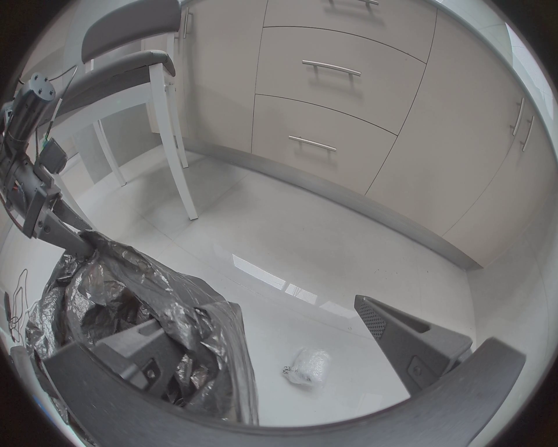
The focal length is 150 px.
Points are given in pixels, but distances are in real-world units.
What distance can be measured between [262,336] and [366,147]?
55.5cm

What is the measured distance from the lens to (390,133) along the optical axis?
0.317m

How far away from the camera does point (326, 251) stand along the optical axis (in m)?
0.441

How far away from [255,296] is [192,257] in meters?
0.197

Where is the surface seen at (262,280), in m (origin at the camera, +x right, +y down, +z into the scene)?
(-0.040, 0.143, 0.357)

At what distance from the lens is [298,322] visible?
30.2 centimetres

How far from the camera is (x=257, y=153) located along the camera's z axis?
54.8 cm

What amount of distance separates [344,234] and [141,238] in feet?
2.193

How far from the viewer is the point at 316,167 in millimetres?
492

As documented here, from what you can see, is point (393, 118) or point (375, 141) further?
point (375, 141)

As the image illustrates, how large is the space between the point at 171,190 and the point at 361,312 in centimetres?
68.9

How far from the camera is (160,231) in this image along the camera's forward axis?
0.397m

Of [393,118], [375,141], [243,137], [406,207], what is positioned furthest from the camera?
[243,137]

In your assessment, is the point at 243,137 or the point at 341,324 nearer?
the point at 341,324

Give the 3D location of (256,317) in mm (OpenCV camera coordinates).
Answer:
(-49, 207, 299)

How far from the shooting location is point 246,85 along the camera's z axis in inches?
14.99

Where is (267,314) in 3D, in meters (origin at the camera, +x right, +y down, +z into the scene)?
(-0.026, 0.203, 0.306)

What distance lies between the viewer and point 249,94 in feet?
1.312

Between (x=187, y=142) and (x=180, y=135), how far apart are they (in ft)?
0.880

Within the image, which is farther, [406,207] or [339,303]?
[406,207]

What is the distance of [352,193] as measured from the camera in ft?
1.792

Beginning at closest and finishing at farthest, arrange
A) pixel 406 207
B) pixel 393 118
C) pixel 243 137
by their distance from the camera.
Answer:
pixel 393 118 → pixel 406 207 → pixel 243 137

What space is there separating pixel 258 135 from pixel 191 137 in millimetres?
394
